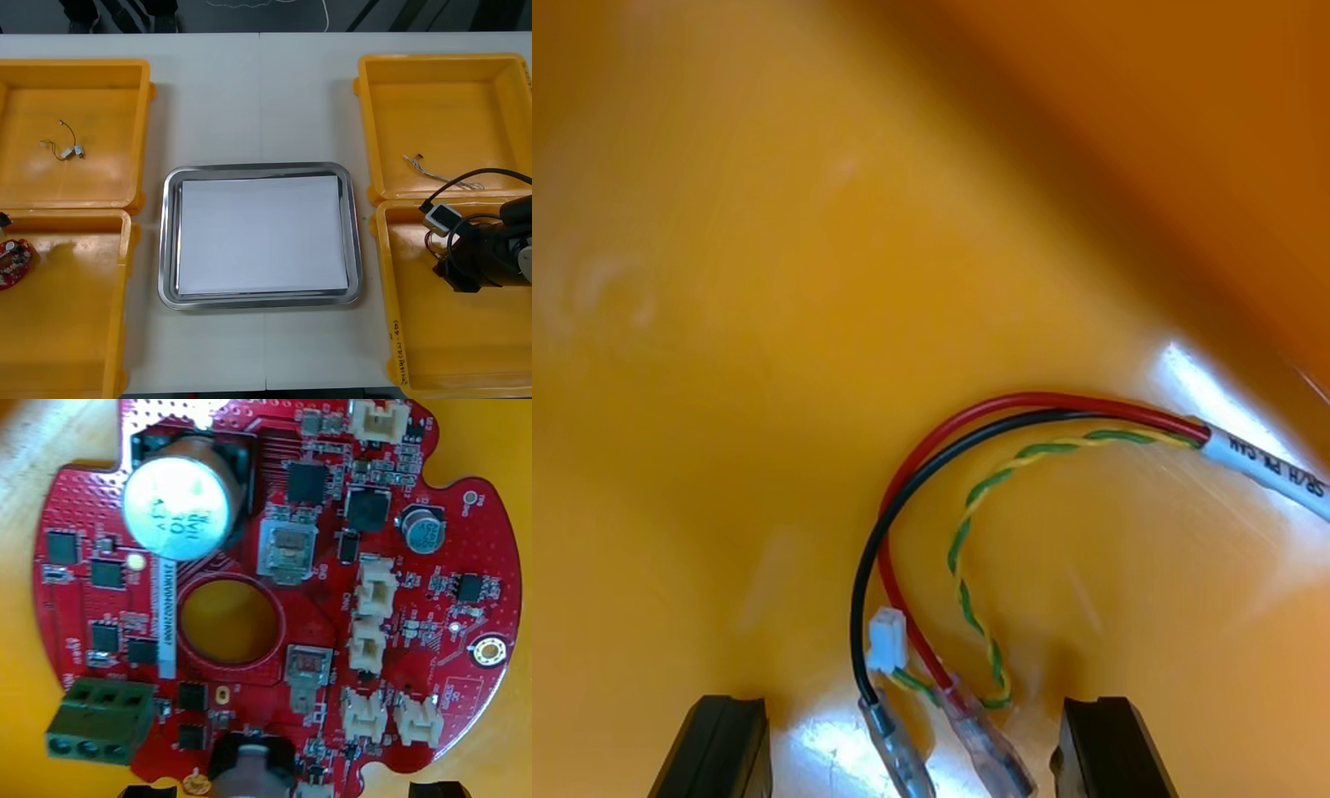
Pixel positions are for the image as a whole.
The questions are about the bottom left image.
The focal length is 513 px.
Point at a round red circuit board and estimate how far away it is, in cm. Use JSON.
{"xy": [326, 586], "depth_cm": 9.1}
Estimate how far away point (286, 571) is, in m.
0.09
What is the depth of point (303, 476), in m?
0.08
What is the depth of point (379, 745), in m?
0.10
